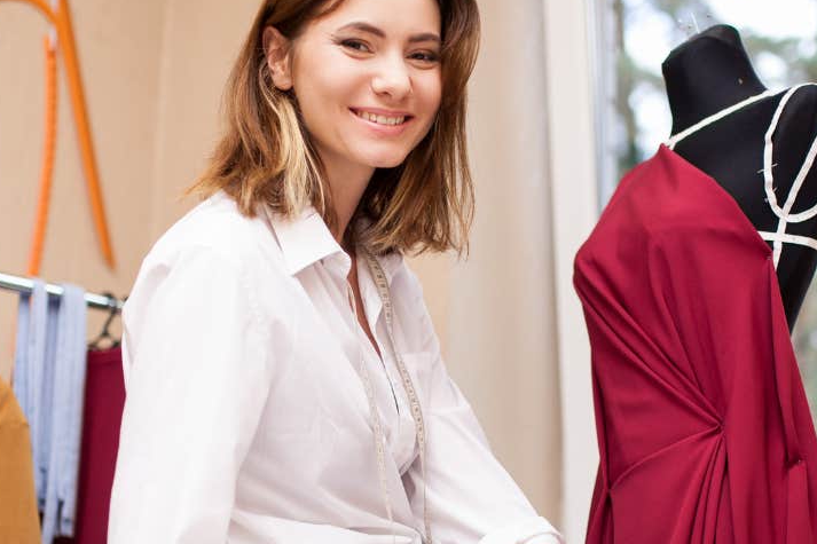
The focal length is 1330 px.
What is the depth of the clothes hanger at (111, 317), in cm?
229.1
